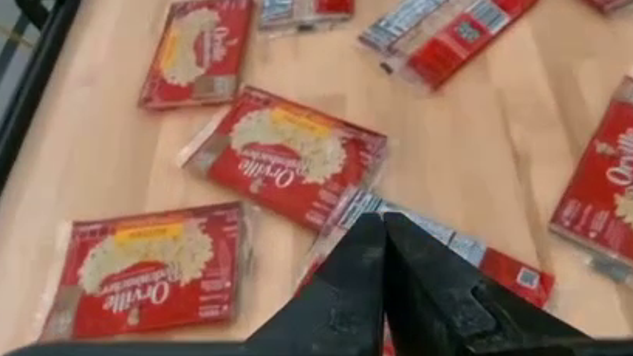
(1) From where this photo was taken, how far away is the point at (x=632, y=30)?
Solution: Close to 17.7in.
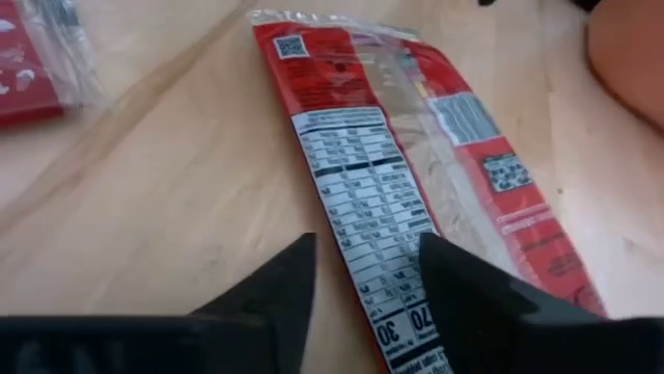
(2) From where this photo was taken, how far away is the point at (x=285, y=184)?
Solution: Close to 4.4in.
